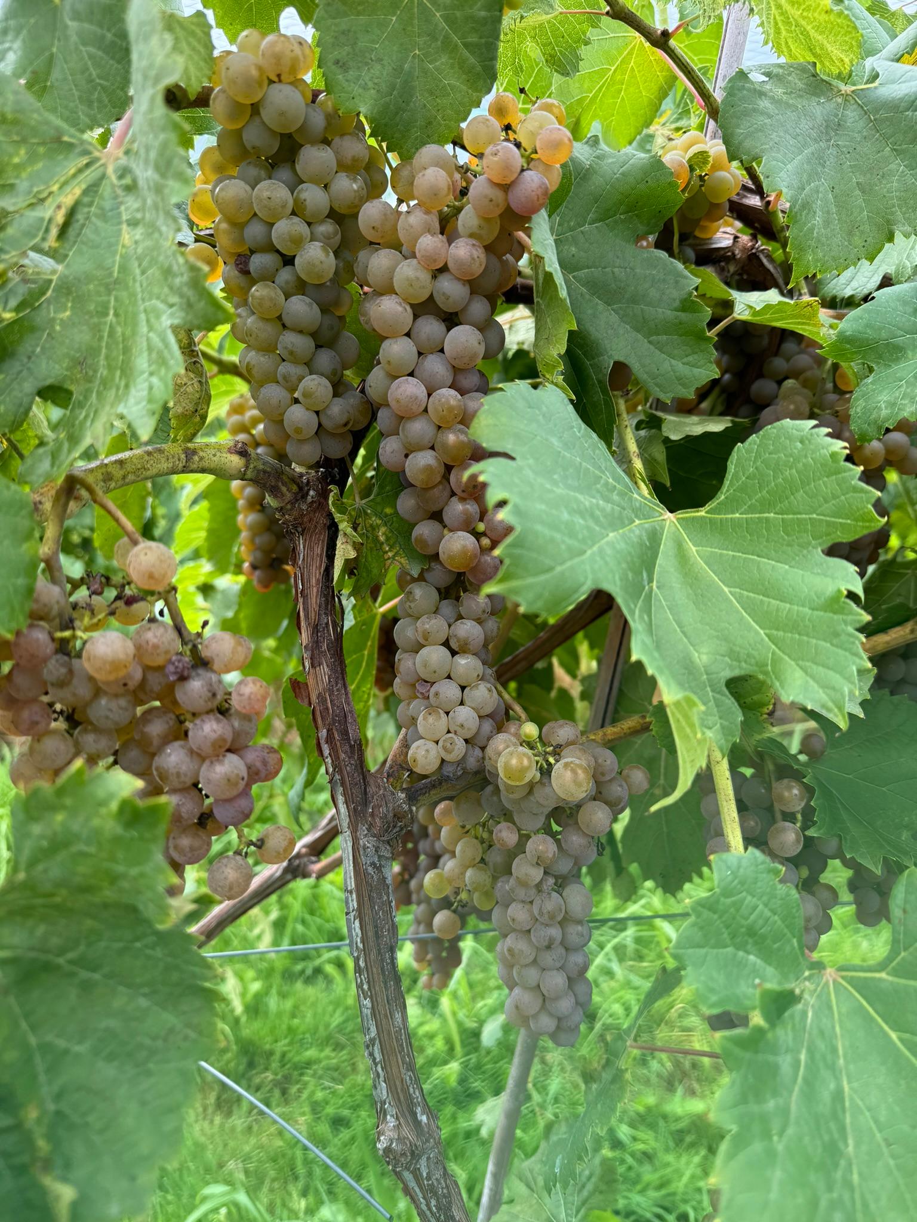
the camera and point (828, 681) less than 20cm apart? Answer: no
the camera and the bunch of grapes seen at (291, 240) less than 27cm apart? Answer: no
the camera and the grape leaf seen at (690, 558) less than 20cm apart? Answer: no
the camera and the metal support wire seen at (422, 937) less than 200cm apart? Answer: yes
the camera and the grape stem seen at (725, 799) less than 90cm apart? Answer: yes
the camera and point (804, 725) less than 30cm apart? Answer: no
